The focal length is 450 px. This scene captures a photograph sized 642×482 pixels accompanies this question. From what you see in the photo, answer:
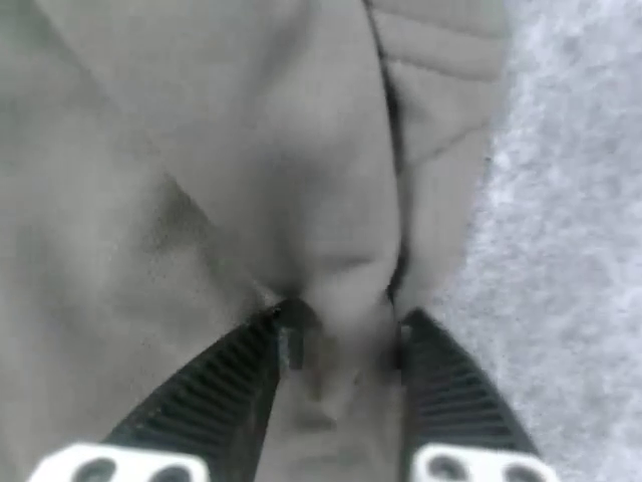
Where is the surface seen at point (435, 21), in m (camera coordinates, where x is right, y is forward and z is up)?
(0.023, 0.101, 0.049)

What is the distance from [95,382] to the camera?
0.443ft

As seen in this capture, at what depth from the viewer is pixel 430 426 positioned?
0.083 m

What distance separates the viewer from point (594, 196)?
122 millimetres

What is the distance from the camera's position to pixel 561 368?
144 millimetres

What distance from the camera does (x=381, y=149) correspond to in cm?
10.9

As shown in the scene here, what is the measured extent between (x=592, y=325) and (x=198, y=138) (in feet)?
0.413

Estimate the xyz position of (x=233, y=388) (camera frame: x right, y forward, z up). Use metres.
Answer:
(-0.020, 0.094, -0.030)

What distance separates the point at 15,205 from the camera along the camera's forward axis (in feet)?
0.382

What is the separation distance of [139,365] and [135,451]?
6.5cm

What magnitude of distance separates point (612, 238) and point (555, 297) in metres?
0.023

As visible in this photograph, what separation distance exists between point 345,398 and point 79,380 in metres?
0.079

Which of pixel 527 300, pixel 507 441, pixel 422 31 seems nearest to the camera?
pixel 507 441

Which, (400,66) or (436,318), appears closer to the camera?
(400,66)

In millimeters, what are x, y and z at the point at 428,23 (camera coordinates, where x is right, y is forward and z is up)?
(22, 100, 48)

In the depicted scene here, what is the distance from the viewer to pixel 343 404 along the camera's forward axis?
0.133 meters

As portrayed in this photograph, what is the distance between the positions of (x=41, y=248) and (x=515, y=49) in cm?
12.9

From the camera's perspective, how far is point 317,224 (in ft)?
0.379

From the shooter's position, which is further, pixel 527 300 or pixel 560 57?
pixel 527 300

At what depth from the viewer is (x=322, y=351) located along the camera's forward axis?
12.8 centimetres

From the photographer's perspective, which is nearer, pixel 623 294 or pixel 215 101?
pixel 215 101

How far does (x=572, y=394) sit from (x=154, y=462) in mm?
131

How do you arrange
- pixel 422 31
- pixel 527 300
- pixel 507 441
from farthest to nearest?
pixel 527 300 → pixel 422 31 → pixel 507 441
